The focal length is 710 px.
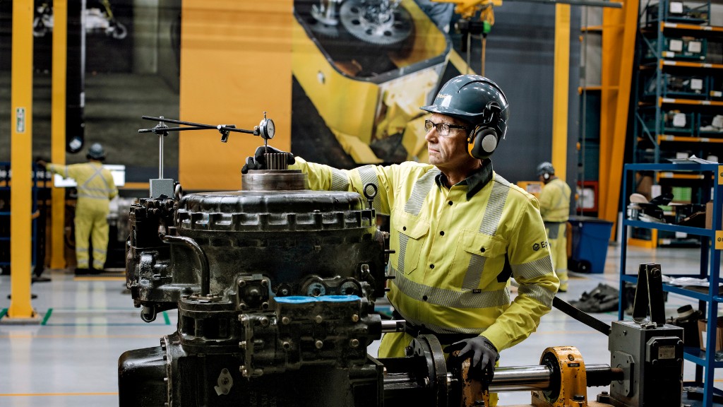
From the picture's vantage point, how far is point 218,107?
948 centimetres

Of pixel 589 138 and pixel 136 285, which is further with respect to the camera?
pixel 589 138

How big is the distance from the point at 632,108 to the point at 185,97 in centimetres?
922

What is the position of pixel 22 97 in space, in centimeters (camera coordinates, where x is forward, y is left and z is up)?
(634, 300, 94)

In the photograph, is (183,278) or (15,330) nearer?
(183,278)

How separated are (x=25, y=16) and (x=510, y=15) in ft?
21.7

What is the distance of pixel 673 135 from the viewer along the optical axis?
13.1m

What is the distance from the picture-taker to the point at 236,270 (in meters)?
1.52

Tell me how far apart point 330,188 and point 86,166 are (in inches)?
301

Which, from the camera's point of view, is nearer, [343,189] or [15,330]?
[343,189]

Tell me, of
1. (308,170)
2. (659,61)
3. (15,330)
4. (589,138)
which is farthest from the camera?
(589,138)

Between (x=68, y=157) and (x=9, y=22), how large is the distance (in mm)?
1950

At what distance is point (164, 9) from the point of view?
953 centimetres

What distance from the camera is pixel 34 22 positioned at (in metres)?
9.47

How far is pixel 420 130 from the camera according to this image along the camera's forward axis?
1004cm

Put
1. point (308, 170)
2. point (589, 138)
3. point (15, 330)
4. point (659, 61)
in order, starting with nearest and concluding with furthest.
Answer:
1. point (308, 170)
2. point (15, 330)
3. point (659, 61)
4. point (589, 138)

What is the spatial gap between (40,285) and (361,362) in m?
7.85

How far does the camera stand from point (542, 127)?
34.3 feet

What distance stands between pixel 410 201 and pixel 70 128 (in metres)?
8.35

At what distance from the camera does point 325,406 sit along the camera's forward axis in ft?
5.01

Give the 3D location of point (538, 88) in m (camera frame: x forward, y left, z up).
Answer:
(10.42, -2.58, 1.67)

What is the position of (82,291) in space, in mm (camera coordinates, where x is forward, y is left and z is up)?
(8125, 3167, -999)

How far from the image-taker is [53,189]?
9664 mm
